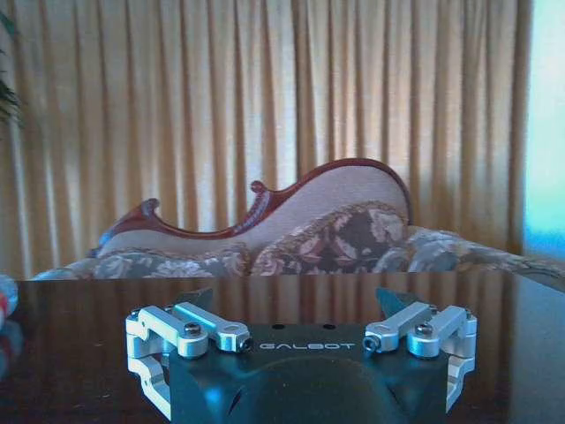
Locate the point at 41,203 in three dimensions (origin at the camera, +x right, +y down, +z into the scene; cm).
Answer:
(-160.8, -7.0, 231.3)

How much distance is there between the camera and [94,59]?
7.331 feet

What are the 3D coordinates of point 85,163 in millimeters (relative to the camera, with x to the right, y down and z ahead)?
(-1302, -337, 2304)

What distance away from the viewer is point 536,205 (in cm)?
189.3

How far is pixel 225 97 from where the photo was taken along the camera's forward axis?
227.3 centimetres

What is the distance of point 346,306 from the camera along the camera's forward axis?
0.487m

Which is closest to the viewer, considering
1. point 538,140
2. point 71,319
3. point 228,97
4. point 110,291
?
point 71,319

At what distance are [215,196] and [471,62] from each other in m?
1.953

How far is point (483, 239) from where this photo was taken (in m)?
2.400

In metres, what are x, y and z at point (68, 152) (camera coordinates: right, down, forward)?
(-1.409, -0.412, 2.293)

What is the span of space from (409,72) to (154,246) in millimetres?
1954

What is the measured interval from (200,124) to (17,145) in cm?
123.0

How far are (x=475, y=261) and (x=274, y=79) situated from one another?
170.2 cm

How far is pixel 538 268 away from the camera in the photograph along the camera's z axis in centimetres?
97.0

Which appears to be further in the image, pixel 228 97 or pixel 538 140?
pixel 228 97

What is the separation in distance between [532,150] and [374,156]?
88.2 centimetres

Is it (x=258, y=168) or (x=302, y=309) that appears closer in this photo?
(x=302, y=309)

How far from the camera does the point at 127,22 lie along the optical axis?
87.31 inches

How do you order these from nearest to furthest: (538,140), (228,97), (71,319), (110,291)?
(71,319) → (110,291) → (538,140) → (228,97)

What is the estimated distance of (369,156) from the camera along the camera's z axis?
92.68 inches

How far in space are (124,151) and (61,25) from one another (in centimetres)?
88.6

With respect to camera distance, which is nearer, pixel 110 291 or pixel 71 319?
pixel 71 319

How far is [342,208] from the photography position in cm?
158.5
